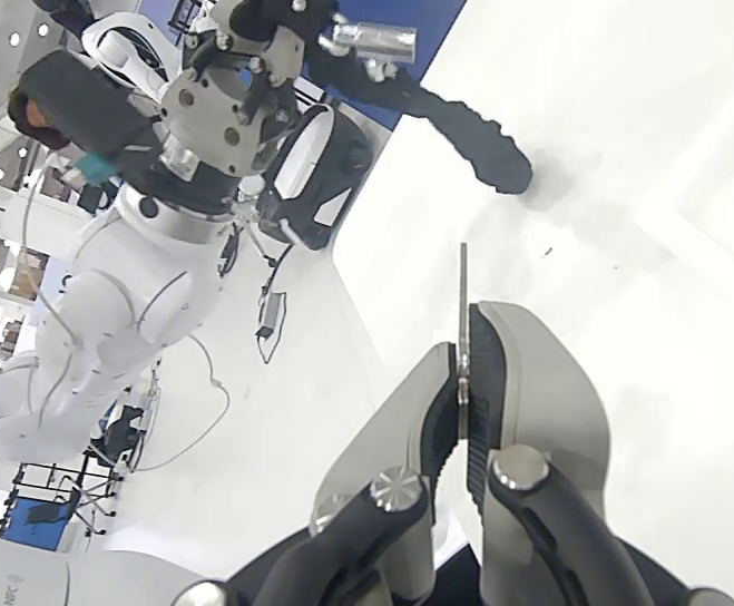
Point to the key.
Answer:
[463, 300]

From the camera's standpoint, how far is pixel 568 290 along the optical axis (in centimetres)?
39.5

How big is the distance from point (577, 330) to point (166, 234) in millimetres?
307

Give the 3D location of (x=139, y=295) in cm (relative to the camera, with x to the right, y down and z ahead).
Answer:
(-17.2, -0.5, 43.5)

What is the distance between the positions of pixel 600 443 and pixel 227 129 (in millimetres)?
346

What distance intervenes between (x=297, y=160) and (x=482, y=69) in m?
1.922

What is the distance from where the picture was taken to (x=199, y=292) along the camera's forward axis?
0.450 meters

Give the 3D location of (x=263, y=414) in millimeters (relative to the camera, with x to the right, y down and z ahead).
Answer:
(-525, 597, 2890)

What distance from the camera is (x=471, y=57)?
2.285 ft

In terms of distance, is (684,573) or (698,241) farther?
(698,241)

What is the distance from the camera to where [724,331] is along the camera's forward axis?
0.278m

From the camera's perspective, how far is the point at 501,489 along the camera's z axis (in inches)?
3.10

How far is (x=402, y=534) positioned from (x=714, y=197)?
33.7 centimetres

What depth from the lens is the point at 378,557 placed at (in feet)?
0.244

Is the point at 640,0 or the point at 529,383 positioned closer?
the point at 529,383

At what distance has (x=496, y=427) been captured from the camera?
96mm

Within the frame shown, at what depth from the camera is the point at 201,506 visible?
10.085ft

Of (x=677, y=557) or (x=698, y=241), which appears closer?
(x=677, y=557)
